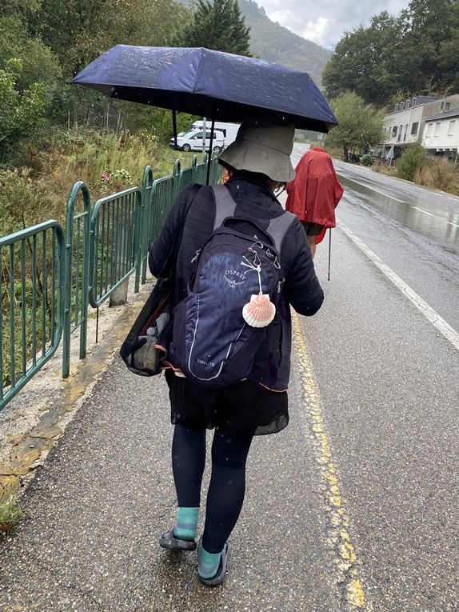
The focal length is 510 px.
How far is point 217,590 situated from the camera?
219 centimetres

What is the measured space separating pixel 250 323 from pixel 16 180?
30.4 ft

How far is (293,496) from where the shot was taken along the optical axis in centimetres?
283

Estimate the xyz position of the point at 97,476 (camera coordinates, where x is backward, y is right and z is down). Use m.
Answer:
(-2.83, -0.73, 0.95)

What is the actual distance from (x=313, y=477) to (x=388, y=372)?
186 cm

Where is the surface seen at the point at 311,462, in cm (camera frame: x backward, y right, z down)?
(-315, 51, 97)

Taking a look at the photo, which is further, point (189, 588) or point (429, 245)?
point (429, 245)

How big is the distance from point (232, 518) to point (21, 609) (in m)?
0.90

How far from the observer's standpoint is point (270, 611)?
2102 millimetres

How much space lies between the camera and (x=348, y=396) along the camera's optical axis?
4066 mm

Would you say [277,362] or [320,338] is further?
[320,338]

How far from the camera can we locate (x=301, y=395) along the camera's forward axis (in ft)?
13.3

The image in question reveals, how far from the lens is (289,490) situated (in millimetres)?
2877

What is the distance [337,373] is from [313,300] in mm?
2605

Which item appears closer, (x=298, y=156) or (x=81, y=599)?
(x=81, y=599)

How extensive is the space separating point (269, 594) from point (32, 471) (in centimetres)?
143

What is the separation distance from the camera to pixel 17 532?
7.78ft

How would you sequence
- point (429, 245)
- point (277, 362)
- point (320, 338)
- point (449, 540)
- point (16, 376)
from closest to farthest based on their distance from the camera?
1. point (277, 362)
2. point (449, 540)
3. point (16, 376)
4. point (320, 338)
5. point (429, 245)

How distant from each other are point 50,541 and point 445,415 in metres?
2.91

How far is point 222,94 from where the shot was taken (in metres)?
1.83

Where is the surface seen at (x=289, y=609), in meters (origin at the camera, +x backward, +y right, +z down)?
(-2.12, 0.25, 1.27)

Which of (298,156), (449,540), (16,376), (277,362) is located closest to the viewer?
(277,362)

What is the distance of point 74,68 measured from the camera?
24.9 m
